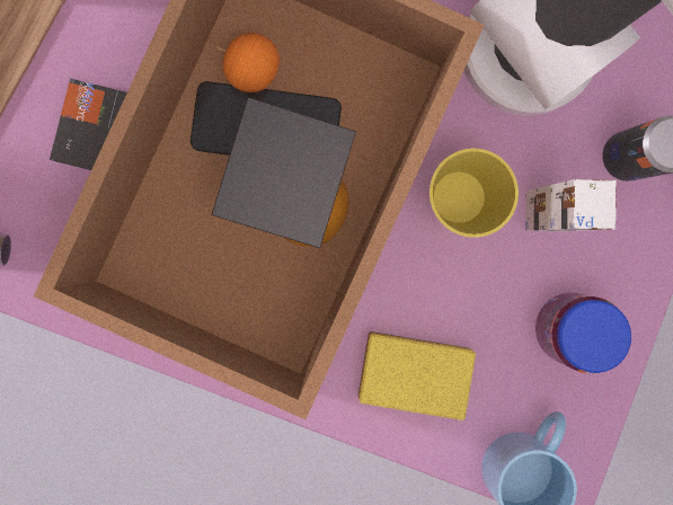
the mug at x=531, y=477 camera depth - 102.1 cm.
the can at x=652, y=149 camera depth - 89.0 cm.
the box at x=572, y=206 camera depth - 83.8 cm.
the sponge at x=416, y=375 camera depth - 98.9 cm.
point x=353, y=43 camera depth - 101.3 cm.
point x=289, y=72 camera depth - 101.2 cm.
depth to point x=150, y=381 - 162.2 cm.
